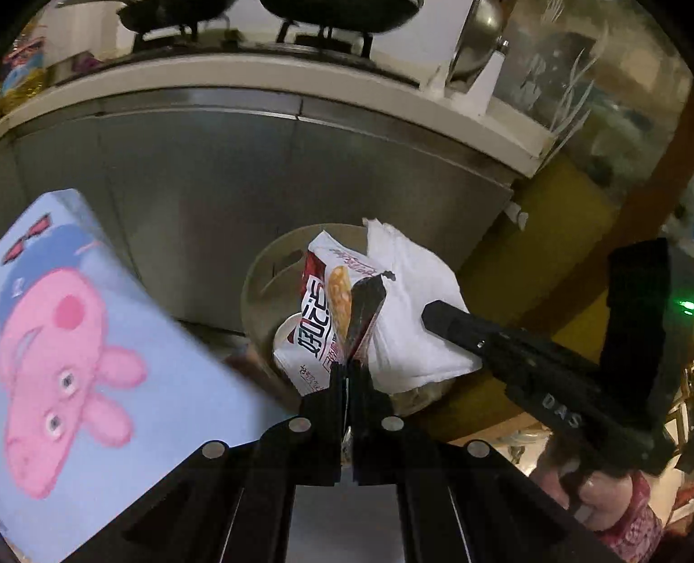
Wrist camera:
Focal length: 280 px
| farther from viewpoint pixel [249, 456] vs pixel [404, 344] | pixel [404, 344] |
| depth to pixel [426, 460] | 6.1 cm |
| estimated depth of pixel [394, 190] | 41.6 cm |
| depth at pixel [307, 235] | 30.3 cm |
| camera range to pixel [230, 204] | 43.6 cm |
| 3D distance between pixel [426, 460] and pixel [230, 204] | 47.3 cm |
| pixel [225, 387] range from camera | 14.2 cm |
